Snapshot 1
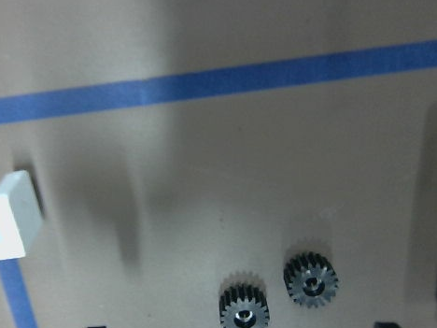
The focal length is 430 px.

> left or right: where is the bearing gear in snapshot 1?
right
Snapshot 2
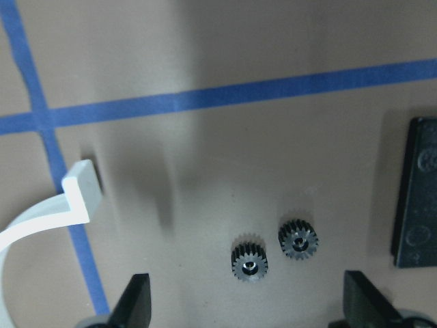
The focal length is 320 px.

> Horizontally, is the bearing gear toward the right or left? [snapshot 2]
right
